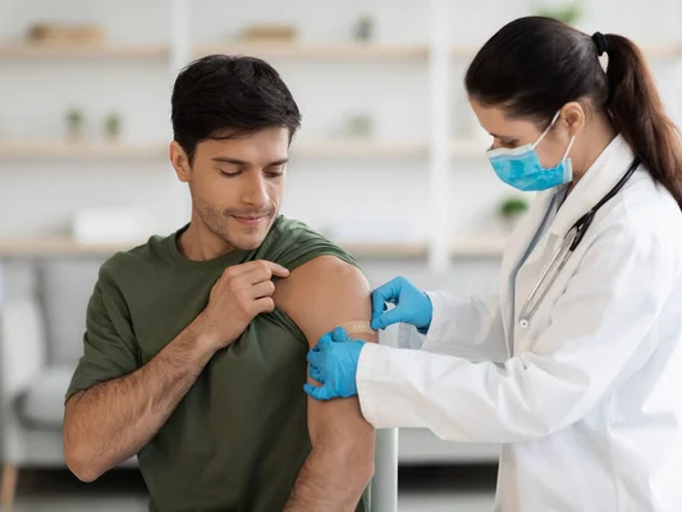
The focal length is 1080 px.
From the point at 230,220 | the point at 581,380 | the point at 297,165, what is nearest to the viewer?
the point at 581,380

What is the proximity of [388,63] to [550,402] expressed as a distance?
12.3ft

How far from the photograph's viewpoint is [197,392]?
1.62m

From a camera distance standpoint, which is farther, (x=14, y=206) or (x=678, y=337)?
(x=14, y=206)

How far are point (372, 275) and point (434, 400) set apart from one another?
108 inches

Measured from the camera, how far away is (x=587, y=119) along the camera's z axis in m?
1.57

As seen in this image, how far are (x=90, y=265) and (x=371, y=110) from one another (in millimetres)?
1514

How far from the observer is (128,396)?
5.21 ft

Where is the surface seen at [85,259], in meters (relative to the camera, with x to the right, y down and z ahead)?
(-1.13, 0.01, 4.76)

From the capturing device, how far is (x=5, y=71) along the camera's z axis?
16.4 ft

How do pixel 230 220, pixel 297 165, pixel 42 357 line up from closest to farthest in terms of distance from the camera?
pixel 230 220 < pixel 42 357 < pixel 297 165

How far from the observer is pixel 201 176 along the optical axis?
1.68m

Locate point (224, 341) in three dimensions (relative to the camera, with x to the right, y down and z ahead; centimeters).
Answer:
(-17, 12, 157)

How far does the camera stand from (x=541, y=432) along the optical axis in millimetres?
1431

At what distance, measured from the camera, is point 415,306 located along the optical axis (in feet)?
5.96

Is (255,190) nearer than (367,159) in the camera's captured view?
Yes

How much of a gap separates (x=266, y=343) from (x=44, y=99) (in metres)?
3.73

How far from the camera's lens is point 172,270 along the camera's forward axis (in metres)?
1.71

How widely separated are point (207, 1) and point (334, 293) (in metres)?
3.66

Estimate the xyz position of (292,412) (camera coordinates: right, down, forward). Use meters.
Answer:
(-0.07, 0.23, 1.60)

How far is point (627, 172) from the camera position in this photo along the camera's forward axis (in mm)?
1531

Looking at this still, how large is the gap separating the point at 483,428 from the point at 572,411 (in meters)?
0.12

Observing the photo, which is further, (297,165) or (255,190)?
(297,165)
